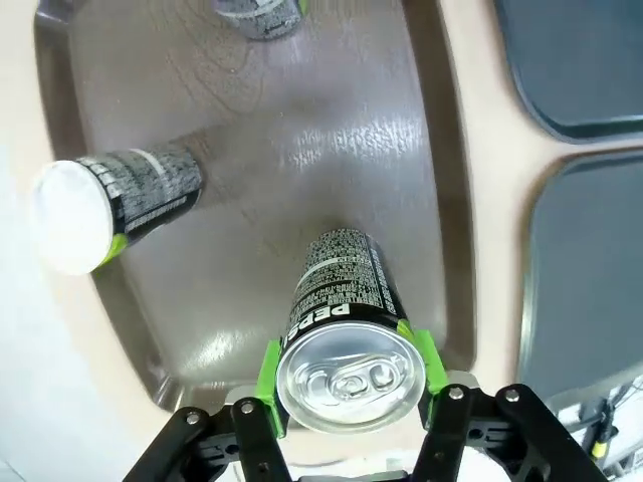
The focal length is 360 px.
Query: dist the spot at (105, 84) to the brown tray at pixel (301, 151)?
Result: about 0.159m
